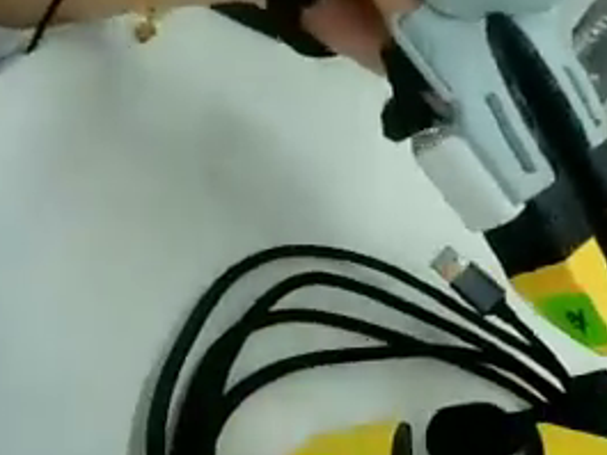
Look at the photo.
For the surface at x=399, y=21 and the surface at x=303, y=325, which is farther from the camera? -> The surface at x=303, y=325
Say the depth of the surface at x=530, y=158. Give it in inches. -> 5 inches
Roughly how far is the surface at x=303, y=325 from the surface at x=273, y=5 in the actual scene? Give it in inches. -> 5 inches
